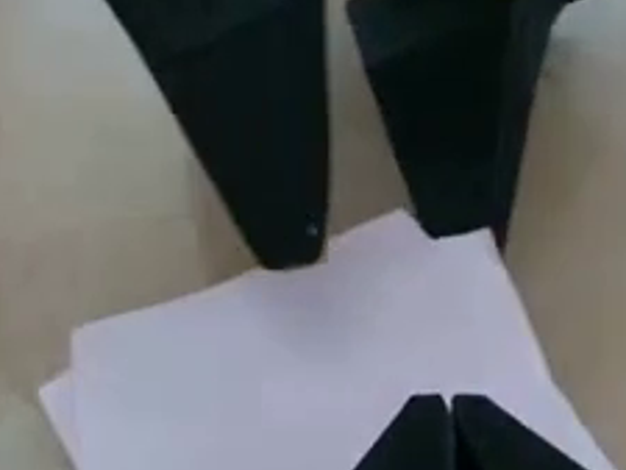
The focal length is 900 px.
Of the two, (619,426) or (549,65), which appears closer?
(619,426)

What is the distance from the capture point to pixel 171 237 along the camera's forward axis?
0.190 m

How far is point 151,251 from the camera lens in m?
0.187

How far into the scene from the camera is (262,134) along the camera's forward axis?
135 mm

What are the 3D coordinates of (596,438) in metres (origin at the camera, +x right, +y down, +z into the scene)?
(0.050, 0.036, 0.156)

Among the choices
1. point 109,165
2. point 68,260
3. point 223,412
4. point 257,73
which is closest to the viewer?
point 257,73

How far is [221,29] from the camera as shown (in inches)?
5.33

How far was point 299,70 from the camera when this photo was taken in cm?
13.6

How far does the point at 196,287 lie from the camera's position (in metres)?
0.179

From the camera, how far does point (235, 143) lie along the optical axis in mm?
136

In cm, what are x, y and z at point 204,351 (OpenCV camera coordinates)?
(-2.0, 2.1, 16.5)

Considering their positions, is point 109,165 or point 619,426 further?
point 109,165

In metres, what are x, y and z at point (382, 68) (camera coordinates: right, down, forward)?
(0.015, -0.035, 0.188)

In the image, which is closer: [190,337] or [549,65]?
[190,337]

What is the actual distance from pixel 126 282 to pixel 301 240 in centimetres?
5.8

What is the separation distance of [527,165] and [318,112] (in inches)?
3.38

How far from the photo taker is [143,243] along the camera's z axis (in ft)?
0.618

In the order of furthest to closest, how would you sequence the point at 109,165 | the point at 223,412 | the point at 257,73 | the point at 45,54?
the point at 45,54 > the point at 109,165 > the point at 223,412 > the point at 257,73

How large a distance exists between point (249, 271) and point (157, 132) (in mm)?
50

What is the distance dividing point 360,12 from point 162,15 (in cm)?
6.8

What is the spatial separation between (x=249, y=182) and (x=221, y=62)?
1.8cm

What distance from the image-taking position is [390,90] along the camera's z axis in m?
0.185

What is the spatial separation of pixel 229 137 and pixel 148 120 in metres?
0.085
